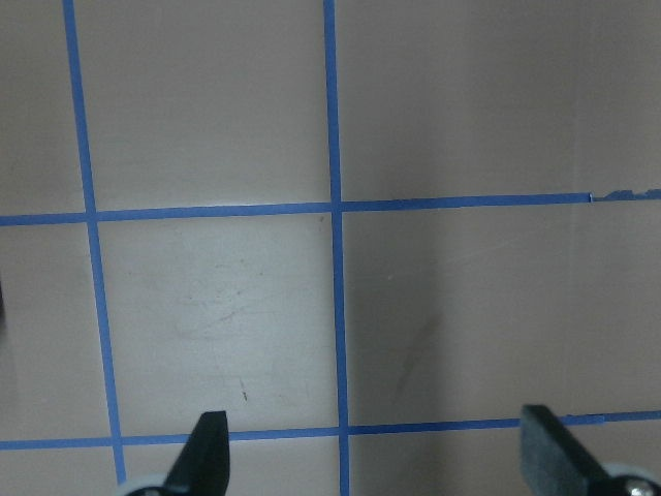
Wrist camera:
Query: Range to the spot at pixel <470, 405>?
Result: 0.505 meters
Query: Guess how far the spot at pixel <234, 364> is from the lens.
Result: 0.492 meters
Query: I want to know how far the spot at pixel <1, 197> is from the camera.
Result: 0.459 meters
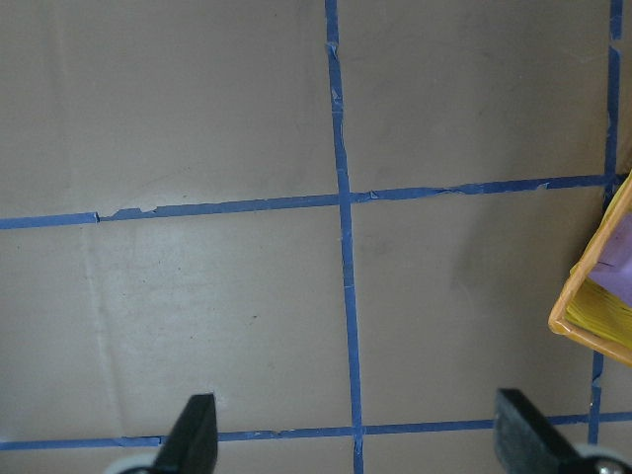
Query: Range to the spot at pixel <77, 83>?
Result: 0.403 meters
Query: Guess how far the spot at pixel <248, 231> is from the lens.
Result: 0.425 meters
Query: I want to know how far the spot at pixel <260, 327> is from the camera.
Result: 0.444 meters
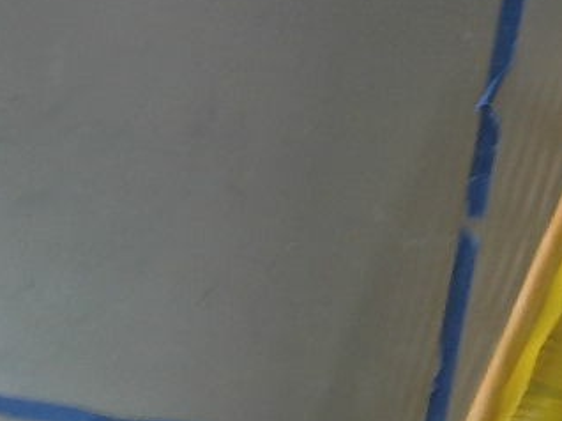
Query: Range to the spot at pixel <228, 345>?
Result: 0.370 meters
Query: Guess how far the spot at pixel <554, 140> is from the lens.
Result: 0.365 meters
Query: I want to know how far the spot at pixel <467, 69> is from the camera.
Result: 0.365 meters
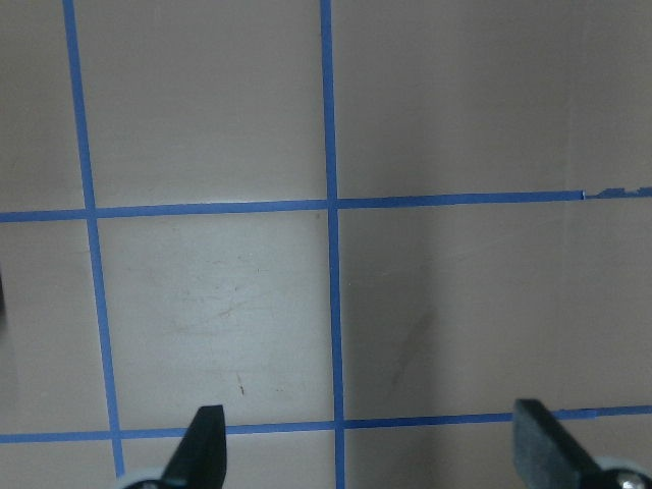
Query: Range to the spot at pixel <121, 402>?
Result: 0.497 meters
Query: Guess how far the spot at pixel <627, 193> is from the lens.
Result: 0.474 meters
Query: I want to know how far the spot at pixel <276, 323> is from the camera.
Result: 0.487 meters
